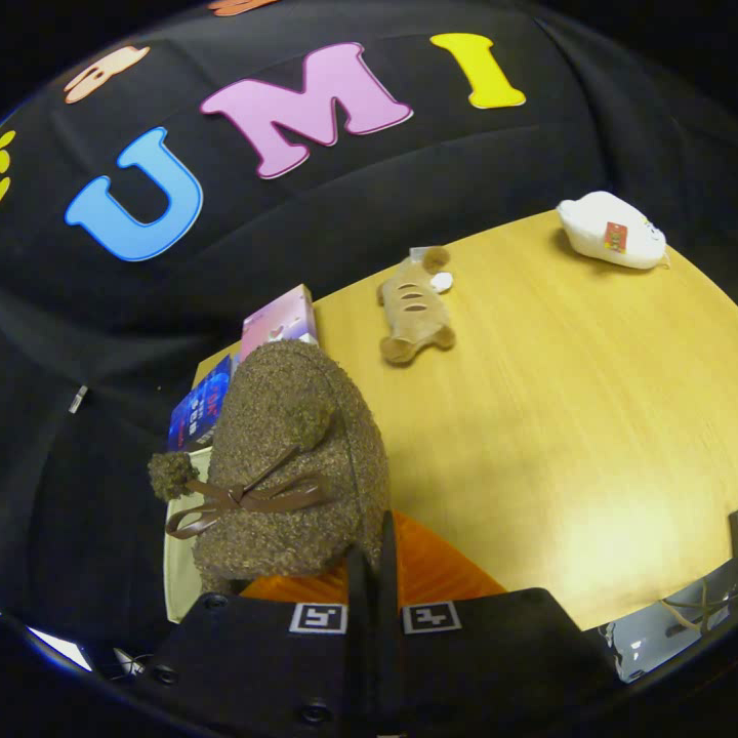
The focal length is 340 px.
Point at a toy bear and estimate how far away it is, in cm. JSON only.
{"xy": [417, 306], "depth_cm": 50.3}
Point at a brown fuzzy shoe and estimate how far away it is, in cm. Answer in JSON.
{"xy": [291, 461], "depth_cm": 12.2}
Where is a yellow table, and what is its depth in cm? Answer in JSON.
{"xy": [592, 431], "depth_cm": 33.2}
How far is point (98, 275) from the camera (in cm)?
59.4
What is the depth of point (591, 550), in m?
0.25
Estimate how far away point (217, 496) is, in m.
0.11
